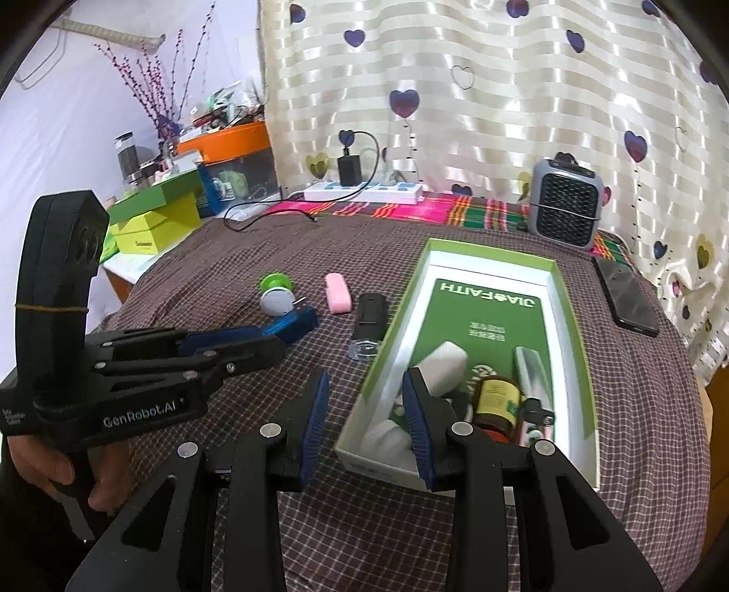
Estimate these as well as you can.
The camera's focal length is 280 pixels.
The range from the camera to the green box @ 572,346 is 174mm.
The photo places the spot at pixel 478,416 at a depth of 138mm.
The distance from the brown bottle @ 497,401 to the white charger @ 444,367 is 40mm.
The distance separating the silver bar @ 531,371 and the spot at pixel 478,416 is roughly 62mm.
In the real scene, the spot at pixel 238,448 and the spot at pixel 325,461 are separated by 106mm, point to point.
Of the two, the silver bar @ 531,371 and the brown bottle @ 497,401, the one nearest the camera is the brown bottle.
